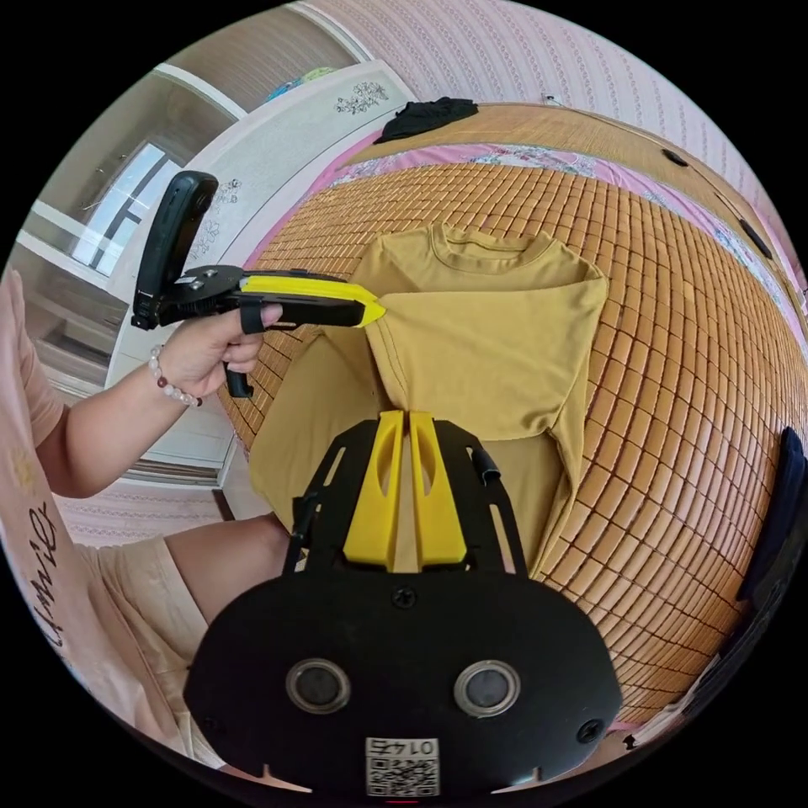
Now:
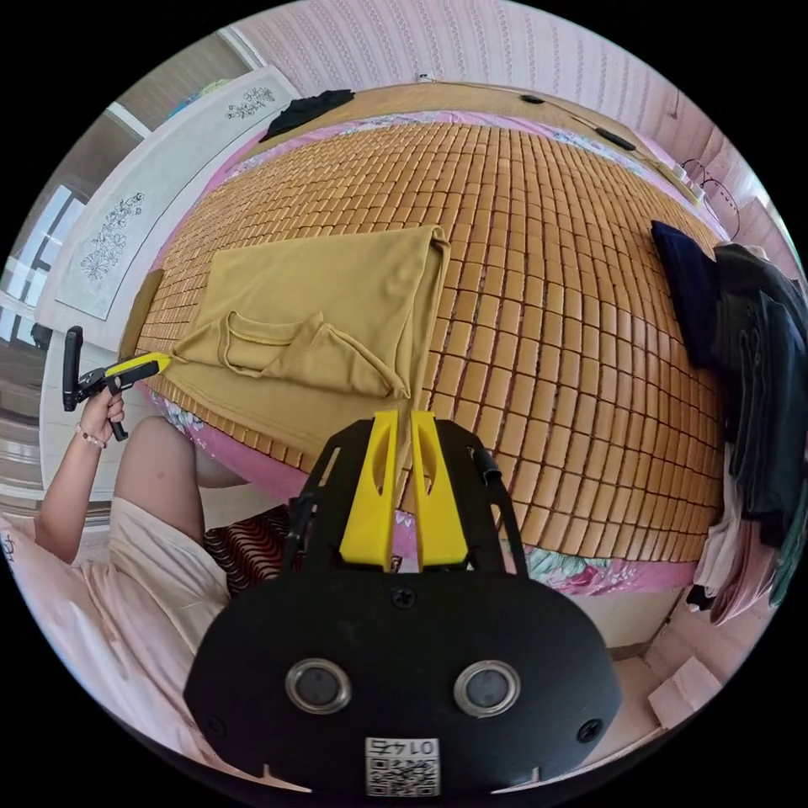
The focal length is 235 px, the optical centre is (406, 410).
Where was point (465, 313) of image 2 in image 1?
[602, 551]
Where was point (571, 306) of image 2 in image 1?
[688, 552]
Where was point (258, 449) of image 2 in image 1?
hidden
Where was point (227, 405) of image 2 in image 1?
hidden
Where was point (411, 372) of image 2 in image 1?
hidden
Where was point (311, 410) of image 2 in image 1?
hidden
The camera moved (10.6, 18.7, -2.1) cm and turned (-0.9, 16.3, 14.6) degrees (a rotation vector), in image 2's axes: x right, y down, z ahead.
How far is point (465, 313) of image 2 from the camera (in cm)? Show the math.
In image 1: (602, 551)
Lens distortion: too large to triangulate
Estimated depth ~ 22.8 cm
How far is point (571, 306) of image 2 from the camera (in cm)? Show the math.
In image 1: (688, 552)
Lens distortion: too large to triangulate
Estimated depth ~ 20.7 cm
